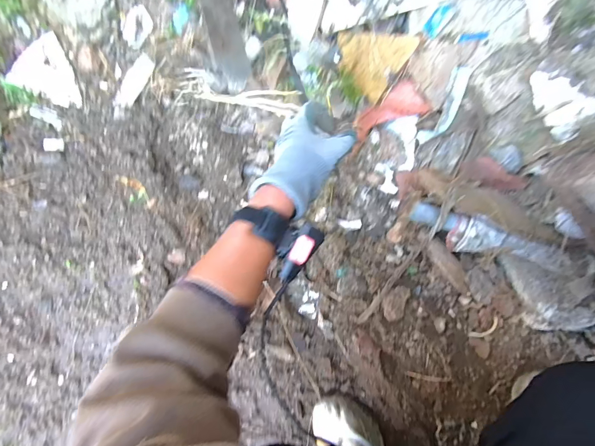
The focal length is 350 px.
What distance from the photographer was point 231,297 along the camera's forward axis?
33.3cm

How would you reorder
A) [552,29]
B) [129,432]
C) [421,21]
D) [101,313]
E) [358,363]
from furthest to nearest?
[101,313] > [358,363] > [421,21] > [552,29] > [129,432]

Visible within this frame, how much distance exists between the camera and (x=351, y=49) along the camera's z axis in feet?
1.861

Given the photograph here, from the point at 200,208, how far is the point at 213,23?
317 mm

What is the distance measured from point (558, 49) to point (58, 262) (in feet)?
2.933

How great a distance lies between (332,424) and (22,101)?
2.743 ft

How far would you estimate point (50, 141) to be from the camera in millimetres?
705

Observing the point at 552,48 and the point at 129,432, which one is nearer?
the point at 129,432

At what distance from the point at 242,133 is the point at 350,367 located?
0.454 m

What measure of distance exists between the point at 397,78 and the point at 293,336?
45.1cm

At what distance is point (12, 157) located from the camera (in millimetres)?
707

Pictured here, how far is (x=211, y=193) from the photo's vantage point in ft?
2.175

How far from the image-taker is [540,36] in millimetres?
405

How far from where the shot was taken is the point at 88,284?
70.5 cm

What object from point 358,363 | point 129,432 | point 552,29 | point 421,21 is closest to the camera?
point 129,432

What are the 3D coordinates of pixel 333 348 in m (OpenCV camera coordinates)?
(0.061, 0.212, 0.582)

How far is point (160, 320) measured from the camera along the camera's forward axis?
0.945 feet

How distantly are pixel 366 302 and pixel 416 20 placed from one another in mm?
437

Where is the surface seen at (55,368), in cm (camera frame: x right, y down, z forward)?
(-49.8, 30.1, 71.4)

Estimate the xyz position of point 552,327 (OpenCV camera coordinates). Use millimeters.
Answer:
(372, 152, 504)

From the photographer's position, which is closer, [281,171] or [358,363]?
[281,171]

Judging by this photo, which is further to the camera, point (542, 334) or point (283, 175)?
point (542, 334)

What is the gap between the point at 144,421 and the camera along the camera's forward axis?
233 mm
